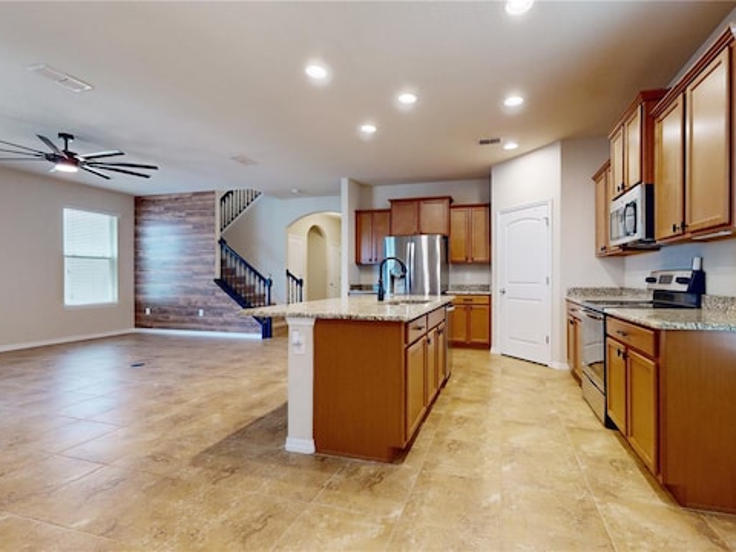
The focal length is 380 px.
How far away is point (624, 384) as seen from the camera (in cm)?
224

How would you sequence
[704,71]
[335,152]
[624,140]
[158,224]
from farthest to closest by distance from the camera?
[158,224] → [335,152] → [624,140] → [704,71]

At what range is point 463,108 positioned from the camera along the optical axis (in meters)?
3.51

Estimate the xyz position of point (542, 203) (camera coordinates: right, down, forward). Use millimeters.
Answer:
(2143, -888, 4497)

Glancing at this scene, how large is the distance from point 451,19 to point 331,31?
0.75 m

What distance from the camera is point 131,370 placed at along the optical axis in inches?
189

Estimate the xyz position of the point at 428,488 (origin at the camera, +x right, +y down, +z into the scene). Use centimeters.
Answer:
(33, 111, 198)

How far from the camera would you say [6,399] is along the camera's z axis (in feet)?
12.3

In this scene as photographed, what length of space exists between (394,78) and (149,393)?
3.62m

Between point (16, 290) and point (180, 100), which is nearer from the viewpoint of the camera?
point (180, 100)

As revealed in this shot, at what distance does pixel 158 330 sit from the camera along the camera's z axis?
8.01m

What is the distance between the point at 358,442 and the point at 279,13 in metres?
2.61

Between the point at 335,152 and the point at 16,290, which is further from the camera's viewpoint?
the point at 16,290

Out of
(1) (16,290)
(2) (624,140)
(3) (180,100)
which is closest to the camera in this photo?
(2) (624,140)

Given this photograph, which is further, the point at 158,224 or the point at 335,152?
the point at 158,224

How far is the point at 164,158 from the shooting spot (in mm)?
5404

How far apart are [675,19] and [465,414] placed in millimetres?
3003

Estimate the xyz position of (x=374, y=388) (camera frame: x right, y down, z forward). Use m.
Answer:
(0.05, 0.68, 2.31)

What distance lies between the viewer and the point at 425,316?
2.77 metres

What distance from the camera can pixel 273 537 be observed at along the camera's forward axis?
1.65 m

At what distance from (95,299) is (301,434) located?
6857 mm

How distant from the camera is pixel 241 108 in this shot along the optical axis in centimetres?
368

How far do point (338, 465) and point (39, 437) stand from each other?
84.5 inches
